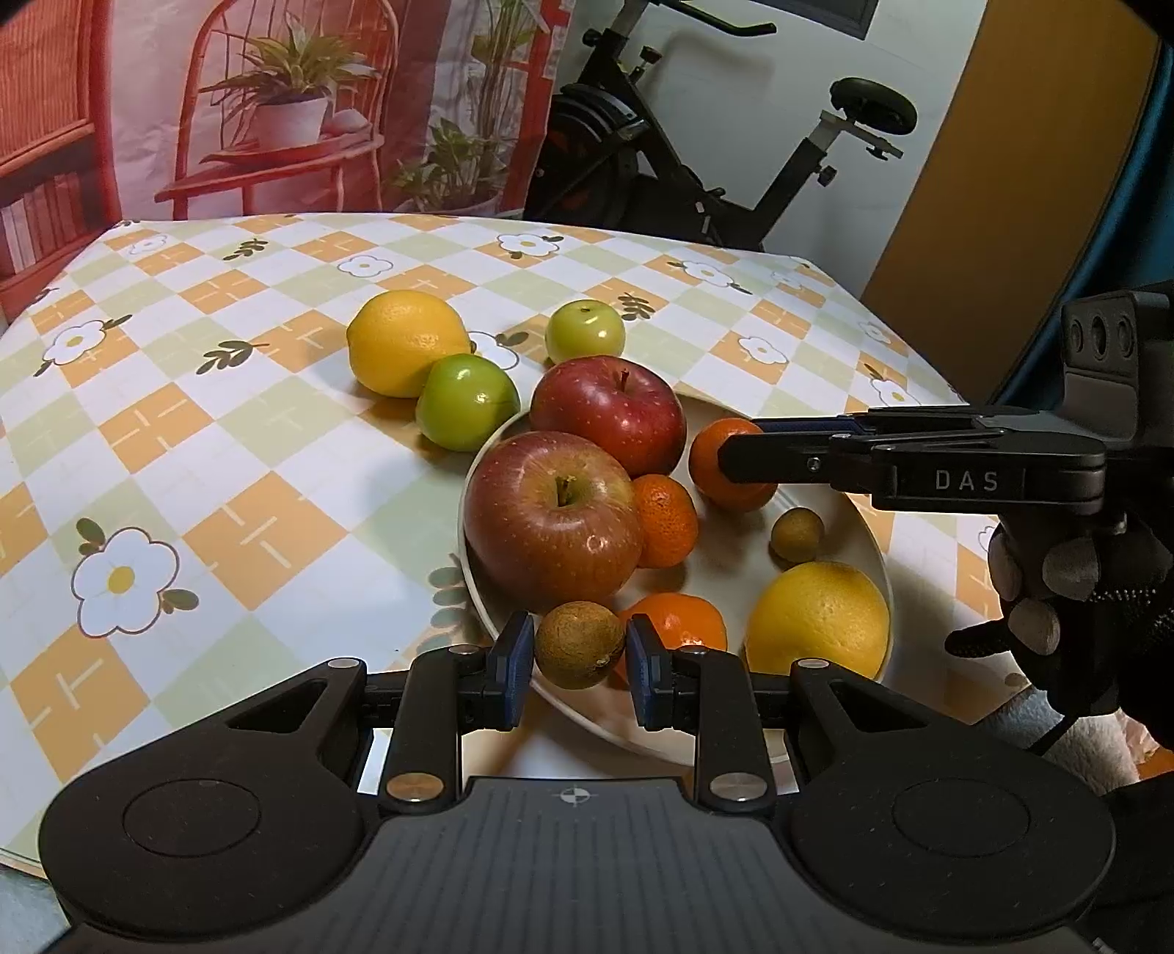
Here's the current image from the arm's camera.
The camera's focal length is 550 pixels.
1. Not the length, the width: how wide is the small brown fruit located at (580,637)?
Around 0.023 m.
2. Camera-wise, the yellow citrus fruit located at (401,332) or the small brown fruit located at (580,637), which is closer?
The small brown fruit.
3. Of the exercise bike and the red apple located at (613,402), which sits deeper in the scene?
The exercise bike.
